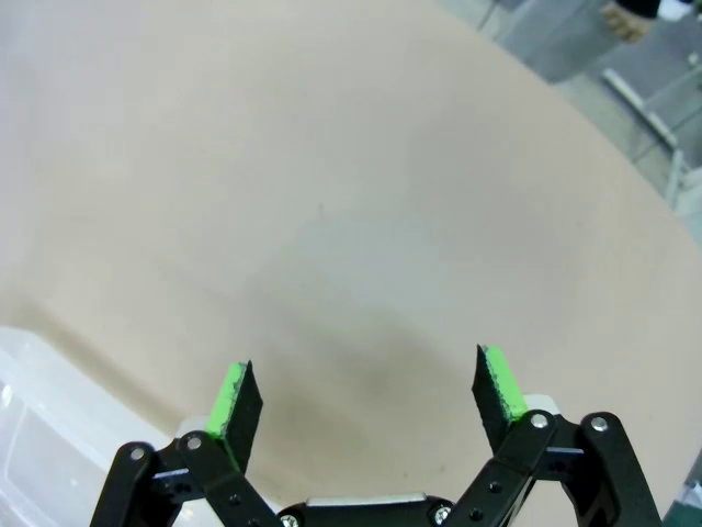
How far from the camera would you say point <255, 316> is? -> 23.5 cm or so.
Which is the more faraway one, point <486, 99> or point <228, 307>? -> Farther: point <486, 99>
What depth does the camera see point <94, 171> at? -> It's about 22.9 cm away.
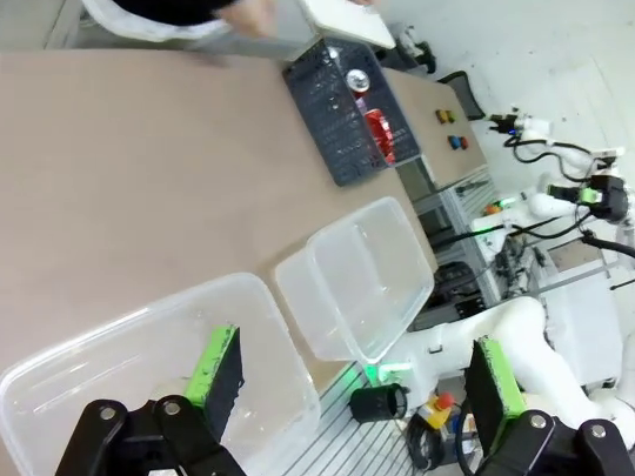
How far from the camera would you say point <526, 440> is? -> 8.3 cm or so.
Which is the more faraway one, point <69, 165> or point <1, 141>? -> Farther: point <69, 165>
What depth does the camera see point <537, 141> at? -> It's about 177.2 cm away.
